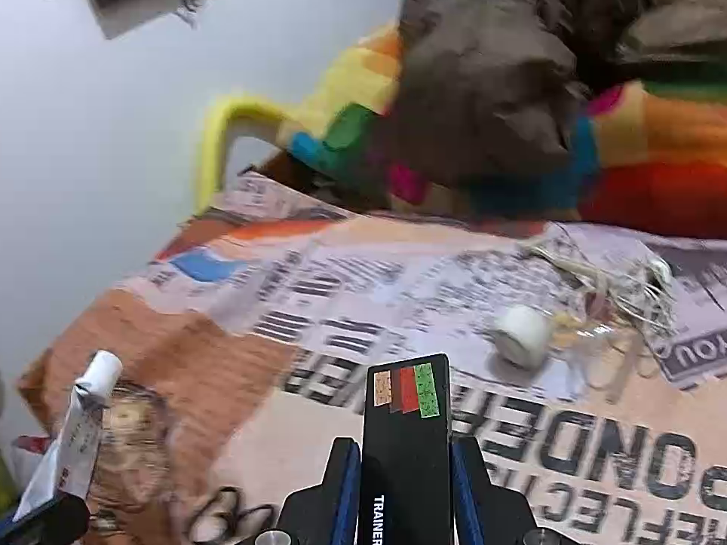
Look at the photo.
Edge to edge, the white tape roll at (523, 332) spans 0.037 meters.
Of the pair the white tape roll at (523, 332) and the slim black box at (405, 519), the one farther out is the white tape roll.
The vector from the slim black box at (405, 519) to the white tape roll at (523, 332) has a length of 0.187 meters.
